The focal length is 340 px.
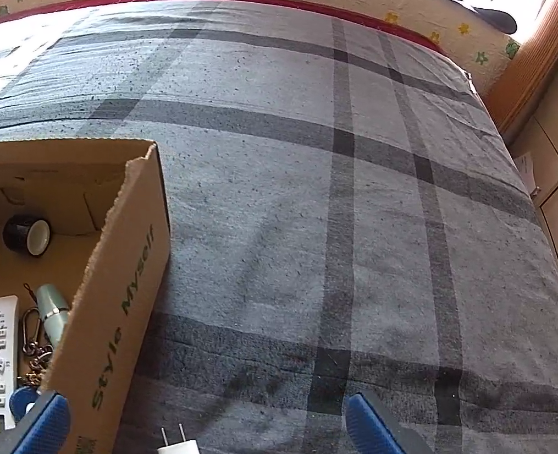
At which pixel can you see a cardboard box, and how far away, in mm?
[118, 322], 176 mm

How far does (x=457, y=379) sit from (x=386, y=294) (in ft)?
0.341

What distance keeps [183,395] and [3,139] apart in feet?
1.467

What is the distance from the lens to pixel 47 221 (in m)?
0.267

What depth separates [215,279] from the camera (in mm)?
276

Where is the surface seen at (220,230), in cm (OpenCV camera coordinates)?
(-5.4, 0.3, 30.8)

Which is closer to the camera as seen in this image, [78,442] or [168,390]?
[78,442]

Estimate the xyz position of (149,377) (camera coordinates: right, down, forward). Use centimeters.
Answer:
(-9.3, 10.8, 21.5)

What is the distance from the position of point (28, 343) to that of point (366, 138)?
453 mm

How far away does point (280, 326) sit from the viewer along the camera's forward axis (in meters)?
0.261

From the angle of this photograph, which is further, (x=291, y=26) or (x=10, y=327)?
(x=291, y=26)

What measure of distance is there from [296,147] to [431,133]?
25.6cm

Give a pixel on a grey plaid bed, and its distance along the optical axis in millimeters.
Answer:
(327, 190), 367 millimeters

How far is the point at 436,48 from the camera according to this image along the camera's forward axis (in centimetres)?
95.2

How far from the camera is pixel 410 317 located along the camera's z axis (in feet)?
0.931

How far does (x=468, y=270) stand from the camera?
336 millimetres

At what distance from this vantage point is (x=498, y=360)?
0.896 ft

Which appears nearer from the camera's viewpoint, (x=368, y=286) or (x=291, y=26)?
(x=368, y=286)

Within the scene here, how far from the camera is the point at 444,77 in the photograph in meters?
0.658
